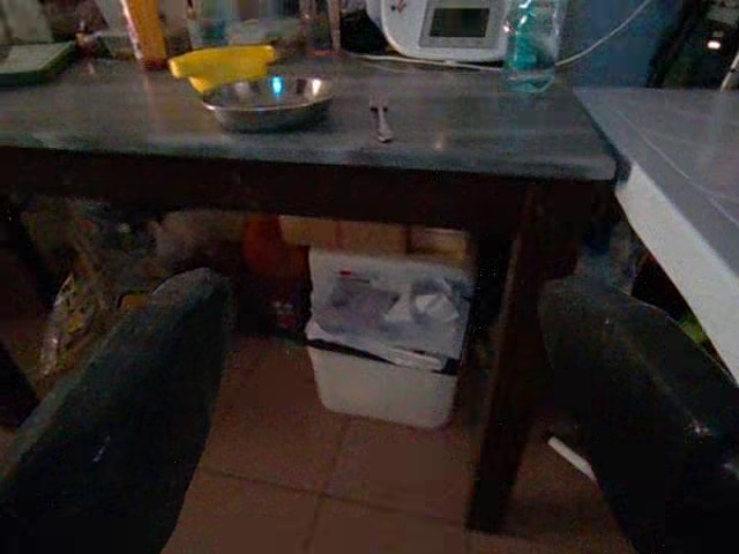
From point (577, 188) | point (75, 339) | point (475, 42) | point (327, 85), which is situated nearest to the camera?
point (577, 188)

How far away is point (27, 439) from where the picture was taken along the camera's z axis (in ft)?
0.18

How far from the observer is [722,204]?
34.7 centimetres

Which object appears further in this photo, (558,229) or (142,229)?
(142,229)

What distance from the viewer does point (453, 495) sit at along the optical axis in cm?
89.1

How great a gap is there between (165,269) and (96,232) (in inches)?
7.10

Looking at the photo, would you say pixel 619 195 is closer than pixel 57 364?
Yes

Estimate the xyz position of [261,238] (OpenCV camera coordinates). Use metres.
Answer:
(-0.263, -0.078, 1.152)

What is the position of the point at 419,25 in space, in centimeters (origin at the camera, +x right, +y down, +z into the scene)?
(8.7, -40.7, 77.2)

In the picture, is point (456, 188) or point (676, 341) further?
point (456, 188)

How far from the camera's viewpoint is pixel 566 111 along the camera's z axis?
1.829 ft

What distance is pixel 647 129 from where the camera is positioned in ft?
1.68

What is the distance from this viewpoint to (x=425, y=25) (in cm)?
76.9

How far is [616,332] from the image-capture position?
2.93 inches

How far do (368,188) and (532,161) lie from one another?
0.16m

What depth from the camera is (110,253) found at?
3.772 feet

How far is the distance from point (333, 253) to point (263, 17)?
53.5 cm

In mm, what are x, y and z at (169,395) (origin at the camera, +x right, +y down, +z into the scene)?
(-29, 19, 69)

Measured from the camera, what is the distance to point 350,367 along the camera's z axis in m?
0.95

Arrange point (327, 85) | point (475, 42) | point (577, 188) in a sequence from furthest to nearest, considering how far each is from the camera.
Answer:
point (475, 42) > point (327, 85) > point (577, 188)

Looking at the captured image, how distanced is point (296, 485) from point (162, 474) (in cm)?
94.8

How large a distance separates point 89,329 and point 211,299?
1260mm

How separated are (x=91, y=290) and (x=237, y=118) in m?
0.90
